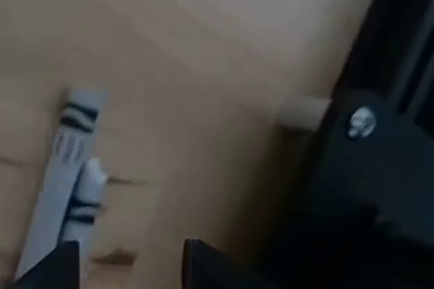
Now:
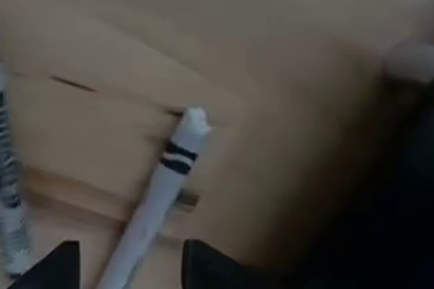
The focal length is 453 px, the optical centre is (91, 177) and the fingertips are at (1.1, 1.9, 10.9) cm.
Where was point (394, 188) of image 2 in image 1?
[306, 225]
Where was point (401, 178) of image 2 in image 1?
[310, 215]
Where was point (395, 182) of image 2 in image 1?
[306, 220]
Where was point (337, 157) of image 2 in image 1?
[251, 204]
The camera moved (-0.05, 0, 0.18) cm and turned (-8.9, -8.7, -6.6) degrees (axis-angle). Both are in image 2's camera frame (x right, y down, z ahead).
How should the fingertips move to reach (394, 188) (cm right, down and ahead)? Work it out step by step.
Same point in image 1: (306, 225)
Lens distortion: small
With the camera's turn undone = (306, 225) rotated by (8.9, 8.7, 6.6) degrees = (391, 186)
Parallax in x = 391 - 394 = -3 px, too small to triangulate
Depth by eye: about 12.3 cm
Right of the camera = (x - centre x) * depth / focal length = (394 - 91) * 12.3 / 453 = 8.2 cm
Down from the camera = (y - centre y) * depth / focal length = (188 - 177) * 12.3 / 453 = 0.3 cm
Offset = (right, down, depth) - fingertips = (8.2, 0.3, 12.3) - (1.1, 1.9, 10.9) = (7.1, -1.6, 1.4) cm
Between the fingers? no
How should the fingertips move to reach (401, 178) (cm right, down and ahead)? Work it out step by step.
Same point in image 1: (310, 215)
Lens distortion: small
With the camera's turn undone = (310, 215) rotated by (8.9, 8.7, 6.6) degrees = (398, 176)
Parallax in x = 398 - 401 = -3 px, too small to triangulate
Depth by eye: about 12.2 cm
Right of the camera = (x - centre x) * depth / focal length = (401 - 91) * 12.2 / 453 = 8.3 cm
Down from the camera = (y - centre y) * depth / focal length = (178 - 177) * 12.2 / 453 = 0.0 cm
Offset = (right, down, depth) - fingertips = (8.3, 0.0, 12.2) - (1.1, 1.9, 10.9) = (7.2, -1.9, 1.3) cm
Between the fingers? no
